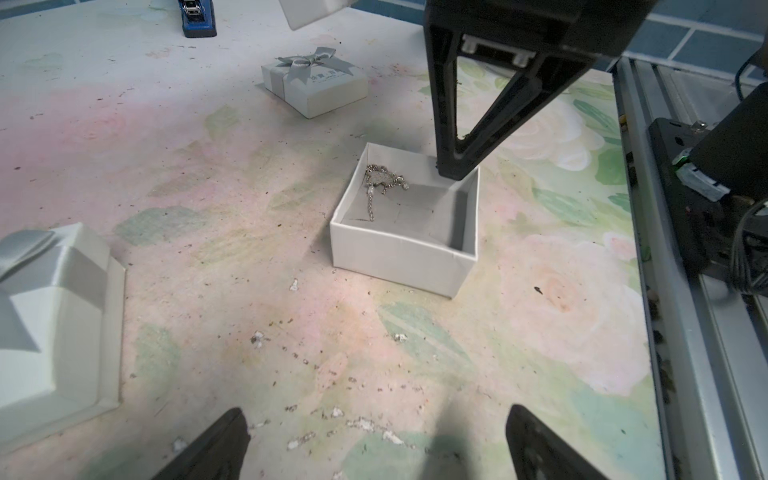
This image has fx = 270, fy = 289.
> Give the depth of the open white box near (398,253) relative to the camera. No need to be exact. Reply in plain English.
Approximately 13 cm.
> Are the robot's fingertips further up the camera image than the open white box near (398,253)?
No.
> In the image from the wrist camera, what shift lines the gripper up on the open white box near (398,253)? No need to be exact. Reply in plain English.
Adjust 1 cm right and 3 cm up.
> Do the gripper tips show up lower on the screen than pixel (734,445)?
No.
